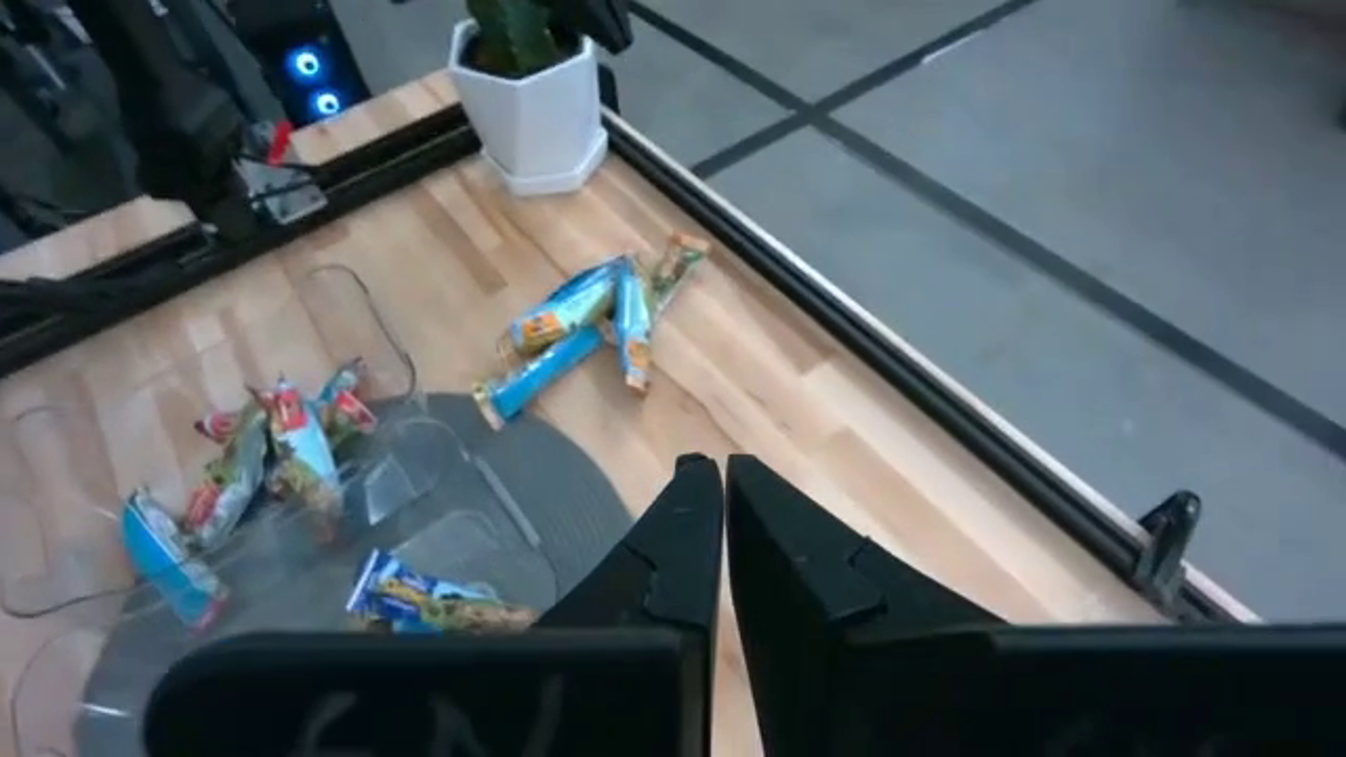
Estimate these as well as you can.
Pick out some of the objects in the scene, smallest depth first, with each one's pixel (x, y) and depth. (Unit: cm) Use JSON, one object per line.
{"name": "blue candy bar", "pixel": [385, 587], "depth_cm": 43.1}
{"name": "blue candy bar", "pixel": [152, 541], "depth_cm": 47.6}
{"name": "round gray mat", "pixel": [520, 509], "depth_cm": 50.2}
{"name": "clear plastic tray", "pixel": [421, 490], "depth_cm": 51.6}
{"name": "blue candy bar", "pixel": [501, 400], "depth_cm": 53.6}
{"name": "blue candy bar", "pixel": [634, 316], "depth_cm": 55.5}
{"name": "blue candy bar", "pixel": [585, 297], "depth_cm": 57.1}
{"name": "white plant pot", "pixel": [543, 133], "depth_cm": 64.5}

